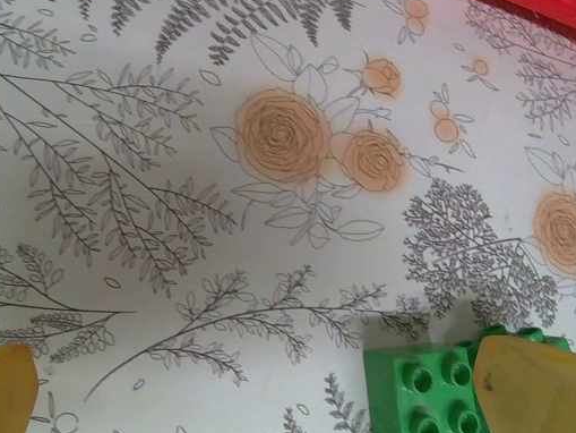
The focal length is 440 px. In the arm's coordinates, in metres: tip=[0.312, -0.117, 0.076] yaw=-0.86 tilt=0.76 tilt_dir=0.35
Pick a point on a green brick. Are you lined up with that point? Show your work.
Green brick: pixel (424, 418)
Going straight down, the gripper lands at: (197, 344)
Error right in the image ~ 0.071 m
Error up in the image ~ -0.024 m
Image right, in the arm's axes = (cos(yaw), sin(yaw)) = (cos(-0.86), sin(-0.86)) = (0.652, -0.758)
Image up, in the arm's axes = (-sin(yaw), cos(yaw)) = (0.758, 0.652)
Move = error right * image right + error up * image up = 0.071 * (0.652, -0.758) + (-0.024) * (0.758, 0.652) = (0.028, -0.069) m
New position = tip + move = (0.312, -0.117) + (0.028, -0.069) = (0.340, -0.186) m
Distance to move = sqrt(0.028**2 + (-0.069)**2) = 0.074 m
Lined up (within 0.02 m)? 0.074 >= 0.02, so no
